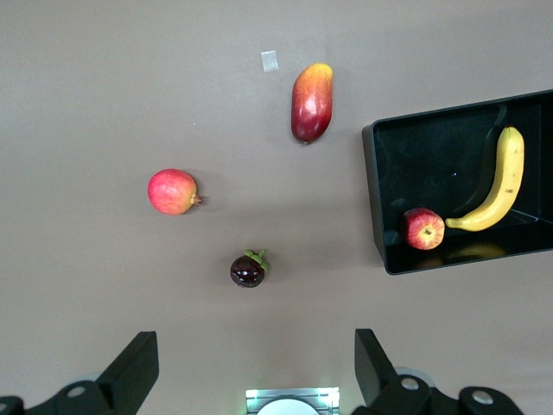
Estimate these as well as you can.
sensor-to-point 530,209 distance: 60 cm
point 208,379 distance from lens: 70 cm
depth reading for point 142,181: 59 cm
point 300,383 camera distance: 70 cm
